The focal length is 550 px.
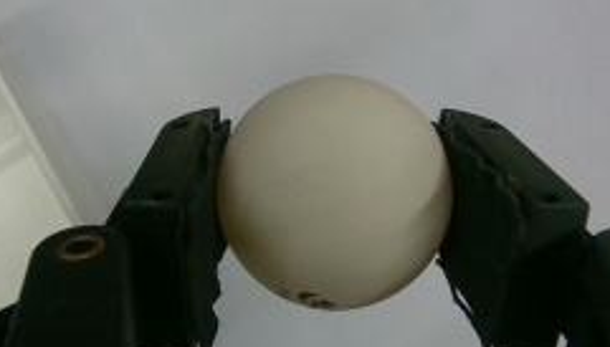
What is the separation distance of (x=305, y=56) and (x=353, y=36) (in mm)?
28

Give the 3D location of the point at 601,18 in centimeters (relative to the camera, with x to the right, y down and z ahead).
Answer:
(15.6, -8.2, 29.2)

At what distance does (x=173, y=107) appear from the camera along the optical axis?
0.886 feet

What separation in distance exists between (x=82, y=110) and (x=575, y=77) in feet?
0.817

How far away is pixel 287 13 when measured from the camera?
0.288 m

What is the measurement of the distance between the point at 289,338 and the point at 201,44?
152 millimetres

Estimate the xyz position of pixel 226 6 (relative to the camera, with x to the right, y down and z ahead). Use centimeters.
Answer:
(-4.2, -9.0, 28.9)

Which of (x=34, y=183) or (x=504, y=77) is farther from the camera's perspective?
(x=504, y=77)

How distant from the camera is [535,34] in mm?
288

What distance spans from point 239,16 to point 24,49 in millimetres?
115

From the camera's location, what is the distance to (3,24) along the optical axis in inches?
11.15

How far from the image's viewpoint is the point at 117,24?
0.284 metres

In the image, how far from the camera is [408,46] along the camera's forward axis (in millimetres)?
284

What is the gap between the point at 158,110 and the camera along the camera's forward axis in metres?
0.269

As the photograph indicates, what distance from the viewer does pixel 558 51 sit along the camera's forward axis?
28.5cm

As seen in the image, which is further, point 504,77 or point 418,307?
point 504,77

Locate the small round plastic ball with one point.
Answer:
(332,191)

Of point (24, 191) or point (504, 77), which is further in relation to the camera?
point (504, 77)
